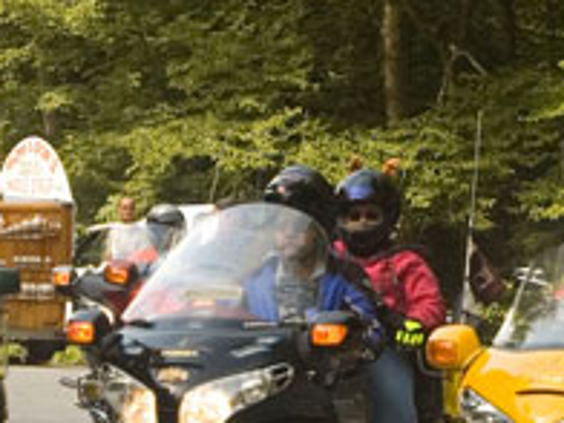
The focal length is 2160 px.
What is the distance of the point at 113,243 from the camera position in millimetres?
17557

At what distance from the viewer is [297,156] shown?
29928 millimetres

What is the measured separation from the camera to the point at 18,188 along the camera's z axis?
2918cm

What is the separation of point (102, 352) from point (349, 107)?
24.6 metres

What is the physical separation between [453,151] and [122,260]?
1406 cm

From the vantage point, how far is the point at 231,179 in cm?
3058

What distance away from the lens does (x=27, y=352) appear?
29.3 metres

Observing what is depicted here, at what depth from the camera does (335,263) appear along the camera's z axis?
9073 mm

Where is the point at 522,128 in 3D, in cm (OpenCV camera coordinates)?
(329, -115, 2951)

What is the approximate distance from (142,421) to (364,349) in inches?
39.6

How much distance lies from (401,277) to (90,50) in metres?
25.5

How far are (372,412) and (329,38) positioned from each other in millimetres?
24781

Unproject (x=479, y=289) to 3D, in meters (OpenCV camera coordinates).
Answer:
(0.95, 0.37, 10.40)

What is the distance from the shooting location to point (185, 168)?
1279 inches

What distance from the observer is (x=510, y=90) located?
30021 millimetres

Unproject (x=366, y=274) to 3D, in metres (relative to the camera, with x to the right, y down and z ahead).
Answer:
(0.37, 0.27, 9.39)

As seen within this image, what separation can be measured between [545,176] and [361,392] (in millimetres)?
20467

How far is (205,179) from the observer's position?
32242 millimetres
